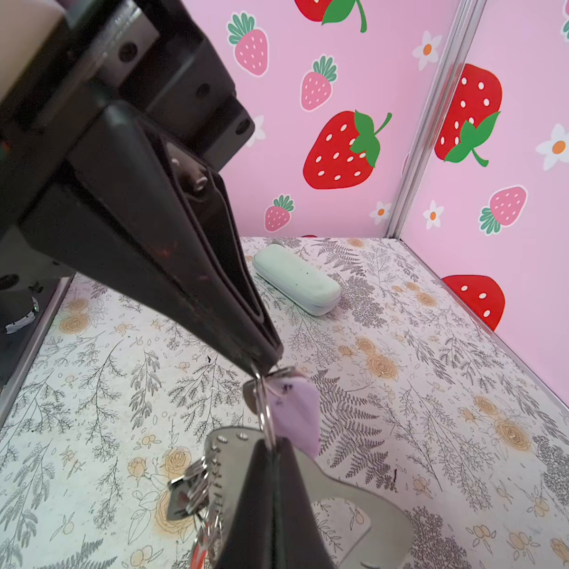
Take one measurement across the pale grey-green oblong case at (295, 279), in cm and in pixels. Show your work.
True span ≈ 7.1 cm
Edge pixels: (284, 295), (307, 262)
Apparent span = √((307 - 284)² + (295 - 262)²) = 40 px
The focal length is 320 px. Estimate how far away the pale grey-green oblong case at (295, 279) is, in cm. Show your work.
Depth = focal length · true span / apparent span = 320 · 7.1 / 40 = 56.8 cm
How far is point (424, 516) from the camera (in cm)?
32.1
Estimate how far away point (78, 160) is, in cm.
8.3
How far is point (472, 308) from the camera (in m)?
0.641
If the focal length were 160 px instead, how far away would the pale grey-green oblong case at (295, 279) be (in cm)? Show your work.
Depth = focal length · true span / apparent span = 160 · 7.1 / 40 = 28.4 cm
